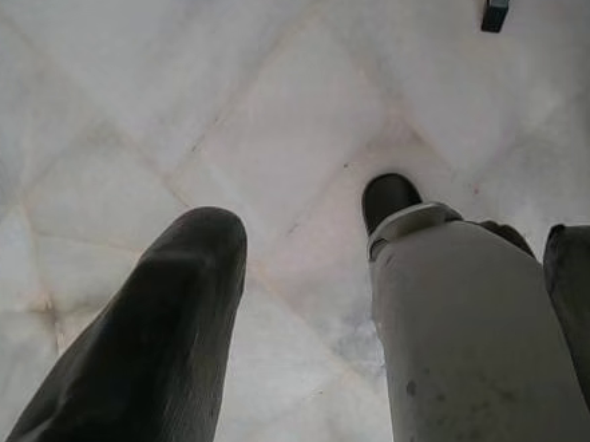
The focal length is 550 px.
the point at (296, 142) depth estimate: 0.629m
the point at (197, 182) depth estimate: 0.652m
the point at (158, 26) depth estimate: 0.629m
